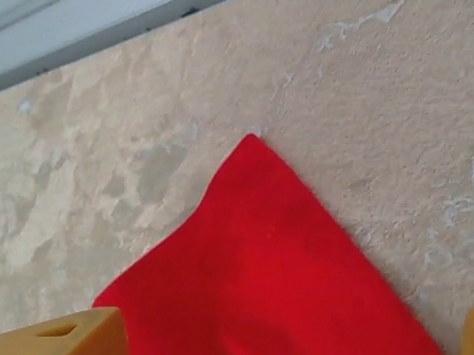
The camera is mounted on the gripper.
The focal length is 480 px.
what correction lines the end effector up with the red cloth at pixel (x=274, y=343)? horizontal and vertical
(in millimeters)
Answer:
Left: 5 millimeters, down: 17 millimeters.
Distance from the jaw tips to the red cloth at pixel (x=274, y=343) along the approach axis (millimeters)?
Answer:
12 millimeters.
